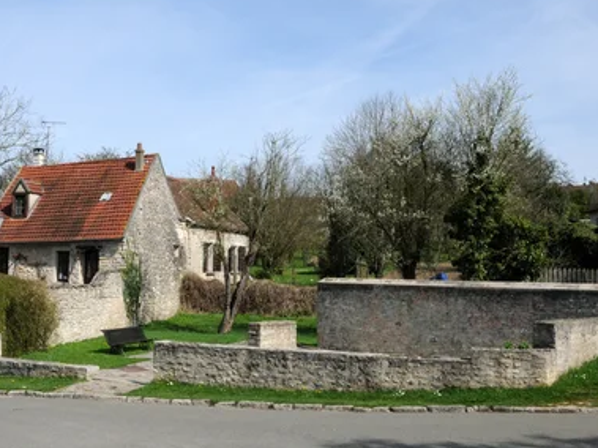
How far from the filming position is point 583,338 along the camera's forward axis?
660 inches

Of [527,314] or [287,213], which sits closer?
[527,314]

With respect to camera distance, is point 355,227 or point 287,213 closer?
point 355,227

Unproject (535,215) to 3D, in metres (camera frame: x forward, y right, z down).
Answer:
(42.89, 12.84, -0.48)

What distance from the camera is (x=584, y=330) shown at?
16.8 meters

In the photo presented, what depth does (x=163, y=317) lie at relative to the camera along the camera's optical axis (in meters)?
35.1

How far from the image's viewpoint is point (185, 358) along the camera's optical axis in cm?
1755

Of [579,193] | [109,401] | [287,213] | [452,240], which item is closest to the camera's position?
[109,401]

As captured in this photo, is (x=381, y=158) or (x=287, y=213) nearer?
(x=381, y=158)

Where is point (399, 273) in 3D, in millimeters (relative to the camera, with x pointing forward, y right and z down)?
(37370, 4834, 2393)

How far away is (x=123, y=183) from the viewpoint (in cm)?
3427

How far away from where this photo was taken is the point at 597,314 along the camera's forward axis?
20.2m

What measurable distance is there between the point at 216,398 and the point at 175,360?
217 centimetres

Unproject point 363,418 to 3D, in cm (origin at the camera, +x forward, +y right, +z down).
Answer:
(1350, 112, 340)

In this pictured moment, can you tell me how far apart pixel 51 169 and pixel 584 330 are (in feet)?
92.0

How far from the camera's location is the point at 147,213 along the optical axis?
34.2m

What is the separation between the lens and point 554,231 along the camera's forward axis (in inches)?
1315

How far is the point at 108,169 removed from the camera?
117 ft

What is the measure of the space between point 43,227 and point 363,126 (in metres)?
19.9

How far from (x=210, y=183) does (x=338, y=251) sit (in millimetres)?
12422

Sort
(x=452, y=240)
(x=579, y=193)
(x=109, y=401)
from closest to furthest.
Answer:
(x=109, y=401), (x=452, y=240), (x=579, y=193)

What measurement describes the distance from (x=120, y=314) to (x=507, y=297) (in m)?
16.3

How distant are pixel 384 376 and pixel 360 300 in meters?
7.78
